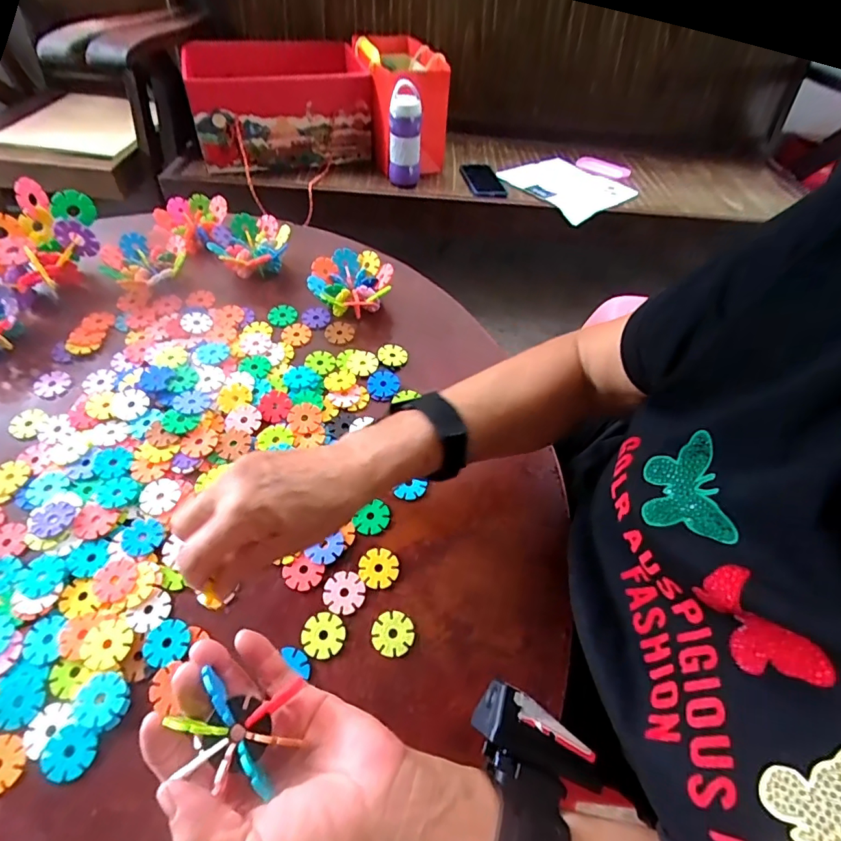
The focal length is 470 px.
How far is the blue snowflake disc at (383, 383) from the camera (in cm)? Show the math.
Edge pixels: (366, 385), (400, 385)
Actual size ≈ 3.5 cm
Size in pixels = 400 - 366 = 34 px
Depth = focal length × actual size / size in pixels = 470 × 3.5 / 34 = 48.4 cm
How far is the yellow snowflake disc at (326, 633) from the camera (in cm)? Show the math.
Edge pixels: (323, 611), (323, 660)
Actual size ≈ 3.7 cm
Size in pixels = 660 - 611 = 49 px
Depth = focal length × actual size / size in pixels = 470 × 3.7 / 49 = 35.5 cm
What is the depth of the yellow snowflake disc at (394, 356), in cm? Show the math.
Edge pixels: (376, 356), (408, 356)
Actual size ≈ 3.4 cm
Size in pixels = 408 - 376 = 32 px
Depth = focal length × actual size / size in pixels = 470 × 3.4 / 32 = 49.9 cm
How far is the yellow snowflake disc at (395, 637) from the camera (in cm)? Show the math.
Edge pixels: (393, 610), (393, 658)
Actual size ≈ 3.6 cm
Size in pixels = 658 - 610 = 48 px
Depth = focal length × actual size / size in pixels = 470 × 3.6 / 48 = 35.2 cm
